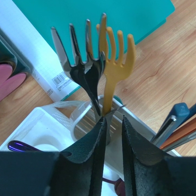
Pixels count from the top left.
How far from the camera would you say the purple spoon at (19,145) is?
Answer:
186 mm.
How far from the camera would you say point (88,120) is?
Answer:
140 mm.
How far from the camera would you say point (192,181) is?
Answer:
29 mm.
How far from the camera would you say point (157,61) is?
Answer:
298 mm.
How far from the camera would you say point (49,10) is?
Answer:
258 mm.
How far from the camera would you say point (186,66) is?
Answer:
306 mm.
